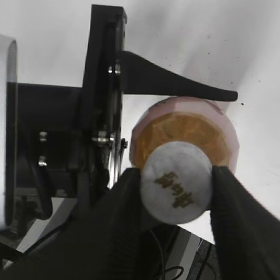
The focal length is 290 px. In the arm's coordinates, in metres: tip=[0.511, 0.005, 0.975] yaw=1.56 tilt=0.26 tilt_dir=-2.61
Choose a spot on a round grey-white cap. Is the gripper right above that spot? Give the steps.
Round grey-white cap: pixel (177, 182)
Where the gripper would land: (177, 189)
Gap right in the image: about 0.002 m
Gap up in the image: about 0.008 m
Image right, in the arm's axes = (cos(yaw), sin(yaw)) = (cos(1.56), sin(1.56)) = (0.011, 1.000)
Image up, in the arm's axes = (-sin(yaw), cos(yaw)) = (-1.000, 0.011)
Move = gap right * image right + gap up * image up = 0.002 * (0.011, 1.000) + 0.008 * (-1.000, 0.011) = (-0.008, 0.002) m
Goal = tip + move = (0.511, 0.005) + (-0.008, 0.002) = (0.503, 0.007) m
Length of the move = sqrt((-0.008)^2 + 0.002^2) = 0.008 m
Lined up (within 0.02 m)? 0.008 < 0.02, so yes
